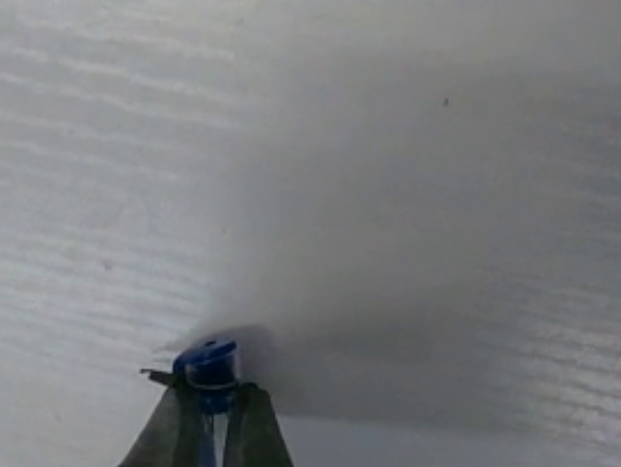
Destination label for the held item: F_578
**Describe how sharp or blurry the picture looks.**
Rather soft and low in detail.

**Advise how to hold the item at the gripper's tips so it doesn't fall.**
Keep a steady, gentle grip on both sides so it doesn't slip out or get crushed.

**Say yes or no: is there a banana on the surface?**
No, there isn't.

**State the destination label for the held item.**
The held item's destination label is F_578.

**Guess how far the spot at (510,349) is from the lens. (Unit: inches) Just the number.**
5.6

**Report the depth value at the spot at (5,10). (Unit: inches) Just the number.**
5.2

